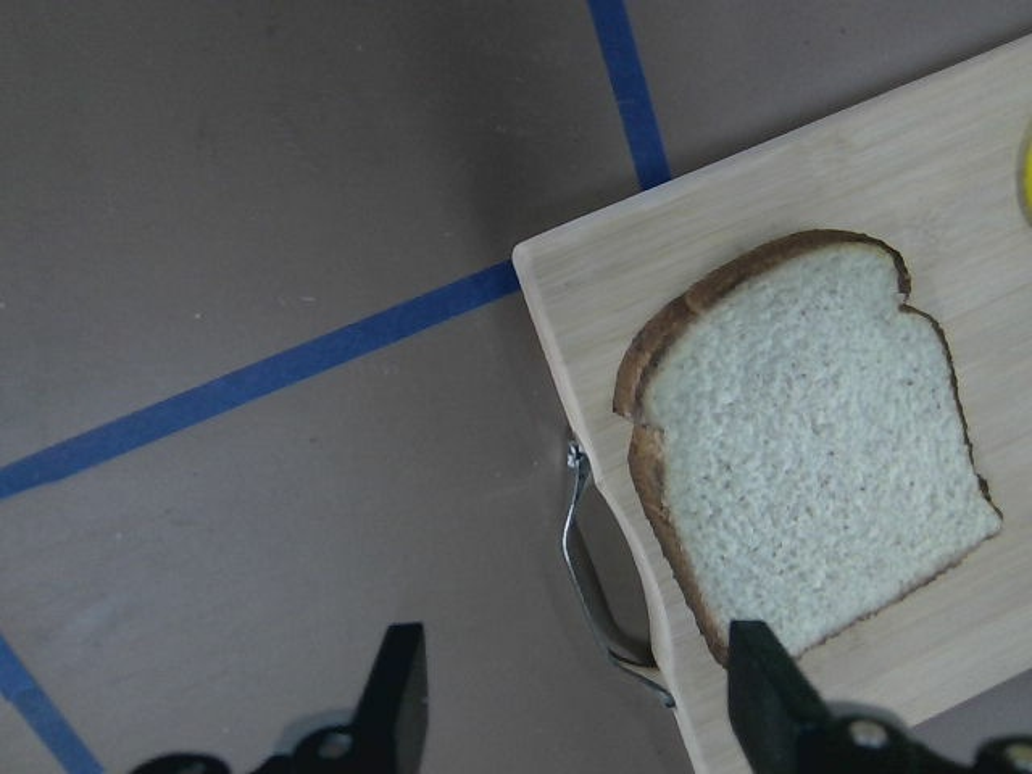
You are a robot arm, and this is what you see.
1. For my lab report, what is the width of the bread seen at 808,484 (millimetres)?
105 millimetres or so.
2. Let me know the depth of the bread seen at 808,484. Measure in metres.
Somewhere near 0.243 metres.
